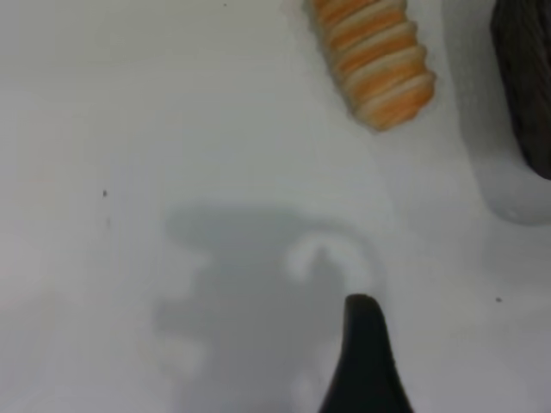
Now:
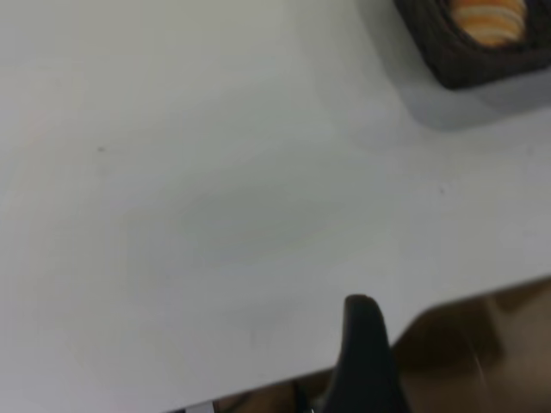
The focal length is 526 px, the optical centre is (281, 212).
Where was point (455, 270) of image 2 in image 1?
[495, 396]
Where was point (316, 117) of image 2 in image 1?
[369, 186]
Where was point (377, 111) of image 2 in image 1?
[444, 187]
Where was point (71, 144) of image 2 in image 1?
[70, 185]
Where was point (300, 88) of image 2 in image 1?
[356, 143]
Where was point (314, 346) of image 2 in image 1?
out of view
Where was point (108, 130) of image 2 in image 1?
[115, 171]
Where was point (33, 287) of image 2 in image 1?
[25, 362]
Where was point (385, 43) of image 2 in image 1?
[470, 92]
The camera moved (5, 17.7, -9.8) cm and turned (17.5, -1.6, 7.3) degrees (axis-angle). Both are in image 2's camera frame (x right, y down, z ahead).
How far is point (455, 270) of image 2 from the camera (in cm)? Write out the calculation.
Same point in image 1: (495, 396)
Lens distortion: small
Without the rotation = (495, 396) rotated by (-17.5, 1.6, -7.3) degrees = (588, 571)
Disparity in y = 571 − 270 = 301 px
Pixels from centre = 571 − 212 = 359 px
Depth = (focal length × move down − pixels from centre × move ahead) / disparity = (526 × 17.7 − 359 × (-9.8)) / 301 = (9310.2 − (-3518.2)) / 301 = 12828.4 / 301 = 42.6 cm
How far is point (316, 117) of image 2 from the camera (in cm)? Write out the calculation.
Same point in image 1: (369, 186)
Lens distortion: small
Without the rotation = (369, 186) rotated by (-17.5, 1.6, -7.3) degrees = (393, 337)
Disparity in y = 337 − 117 = 220 px
Pixels from centre = 337 − 212 = 125 px
Depth = (focal length × move down − pixels from centre × move ahead) / disparity = (526 × 17.7 − 125 × (-9.8)) / 220 = (9310.2 − (-1225)) / 220 = 10535.2 / 220 = 47.9 cm
